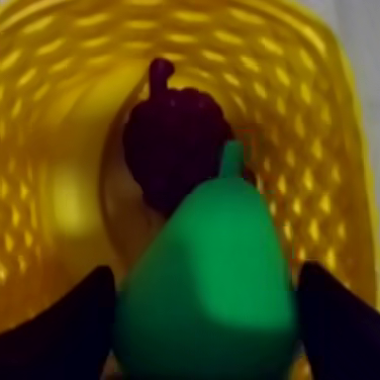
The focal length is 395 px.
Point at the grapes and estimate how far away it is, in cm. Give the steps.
Location: (175, 137)
Edge pixels: (148, 205), (195, 89)
Size in the image = √((195 - 148)² + (205 - 89)²) = 125 px
True size ≈ 6.9 cm
Depth = focal length × true size / size in the image = 395 × 6.9 / 125 = 21.8 cm
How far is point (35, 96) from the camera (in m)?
0.191
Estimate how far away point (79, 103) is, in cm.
21.0
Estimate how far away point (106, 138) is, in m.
0.215
